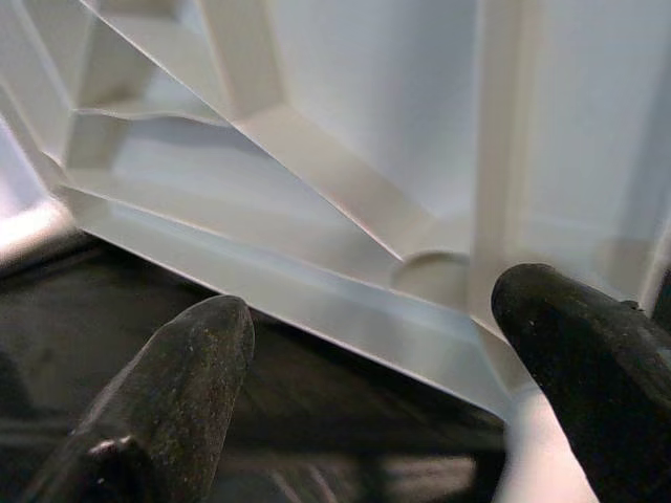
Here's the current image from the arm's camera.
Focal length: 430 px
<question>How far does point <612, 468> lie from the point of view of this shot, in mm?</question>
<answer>64 mm.</answer>
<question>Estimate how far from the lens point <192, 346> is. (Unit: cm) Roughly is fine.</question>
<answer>The camera is 7 cm from point <192, 346>.</answer>
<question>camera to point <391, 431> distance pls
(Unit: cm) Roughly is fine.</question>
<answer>It's roughly 21 cm from the lens.</answer>
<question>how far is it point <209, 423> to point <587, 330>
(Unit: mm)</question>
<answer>Roughly 66 mm in a straight line.</answer>
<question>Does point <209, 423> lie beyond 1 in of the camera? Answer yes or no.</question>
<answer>yes</answer>
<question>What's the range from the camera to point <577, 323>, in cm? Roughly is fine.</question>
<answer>7 cm, roughly.</answer>
